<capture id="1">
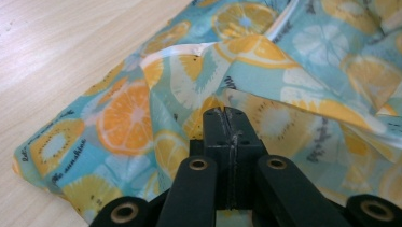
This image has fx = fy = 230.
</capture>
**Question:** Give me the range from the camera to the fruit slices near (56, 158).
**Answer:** roughly 14.5cm

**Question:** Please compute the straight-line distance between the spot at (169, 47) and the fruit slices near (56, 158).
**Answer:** roughly 10.2cm

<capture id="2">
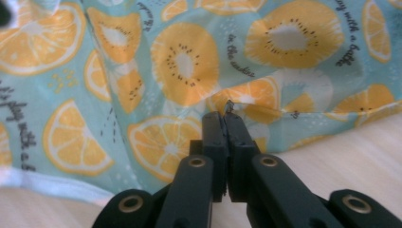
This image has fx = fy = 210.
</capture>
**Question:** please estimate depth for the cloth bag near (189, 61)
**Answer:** roughly 12.9cm

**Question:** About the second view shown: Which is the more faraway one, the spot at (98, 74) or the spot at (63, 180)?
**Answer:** the spot at (98, 74)

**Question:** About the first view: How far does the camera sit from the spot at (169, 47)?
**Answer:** roughly 16.3cm

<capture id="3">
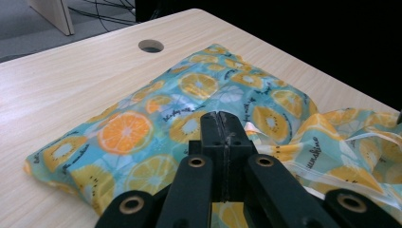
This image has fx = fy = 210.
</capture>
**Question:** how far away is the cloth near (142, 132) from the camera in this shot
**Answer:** roughly 20.2cm

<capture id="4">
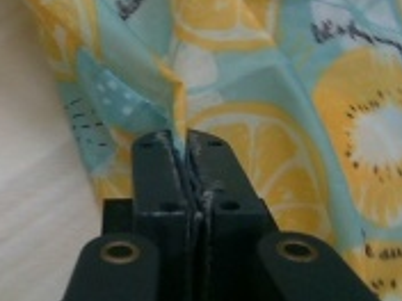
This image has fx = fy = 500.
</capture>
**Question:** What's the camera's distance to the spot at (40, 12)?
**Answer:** roughly 11.7cm

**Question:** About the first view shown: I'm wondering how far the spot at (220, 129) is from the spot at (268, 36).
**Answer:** roughly 10.8cm

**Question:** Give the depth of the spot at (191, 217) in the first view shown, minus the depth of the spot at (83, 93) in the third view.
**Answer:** -24.3cm

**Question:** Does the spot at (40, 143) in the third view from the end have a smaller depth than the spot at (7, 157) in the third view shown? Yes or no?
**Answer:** yes

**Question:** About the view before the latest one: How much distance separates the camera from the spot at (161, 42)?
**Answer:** roughly 43.6cm

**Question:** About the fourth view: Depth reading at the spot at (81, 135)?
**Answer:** roughly 10.7cm

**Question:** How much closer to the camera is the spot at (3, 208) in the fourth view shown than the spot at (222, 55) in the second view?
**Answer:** 2.2cm

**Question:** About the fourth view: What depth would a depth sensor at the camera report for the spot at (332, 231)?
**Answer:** roughly 12.1cm

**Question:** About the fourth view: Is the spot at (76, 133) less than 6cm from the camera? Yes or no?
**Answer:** no

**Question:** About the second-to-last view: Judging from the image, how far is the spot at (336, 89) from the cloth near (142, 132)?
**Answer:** roughly 43.5cm

